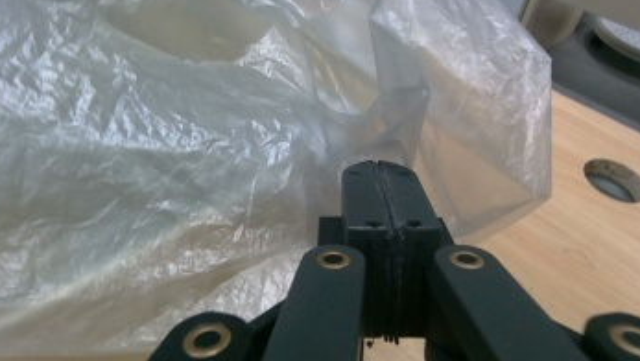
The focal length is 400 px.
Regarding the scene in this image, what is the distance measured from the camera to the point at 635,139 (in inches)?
13.76

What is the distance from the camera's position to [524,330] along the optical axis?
2.04 inches

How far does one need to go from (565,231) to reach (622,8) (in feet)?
4.083

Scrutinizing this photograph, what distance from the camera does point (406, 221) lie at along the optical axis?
0.082m

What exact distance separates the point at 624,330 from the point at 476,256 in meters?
0.023

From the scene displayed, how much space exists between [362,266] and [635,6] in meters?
1.470

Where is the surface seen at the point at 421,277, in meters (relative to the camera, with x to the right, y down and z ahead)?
(0.020, 0.019, 0.079)

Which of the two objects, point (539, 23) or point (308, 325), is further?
point (539, 23)

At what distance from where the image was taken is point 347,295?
0.061 metres

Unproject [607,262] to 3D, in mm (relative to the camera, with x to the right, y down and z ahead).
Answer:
(193, 55, 260)

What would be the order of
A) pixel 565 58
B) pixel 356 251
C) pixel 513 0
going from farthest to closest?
pixel 565 58 → pixel 513 0 → pixel 356 251

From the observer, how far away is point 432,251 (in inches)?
3.11

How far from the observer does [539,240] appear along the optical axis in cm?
27.0

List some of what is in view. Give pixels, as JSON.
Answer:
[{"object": "bag", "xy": [179, 159]}]

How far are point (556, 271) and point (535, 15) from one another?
1402 mm

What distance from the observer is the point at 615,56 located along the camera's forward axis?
5.283 ft

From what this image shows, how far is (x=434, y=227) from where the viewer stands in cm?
7.9

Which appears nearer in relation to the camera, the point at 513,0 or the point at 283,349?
the point at 283,349
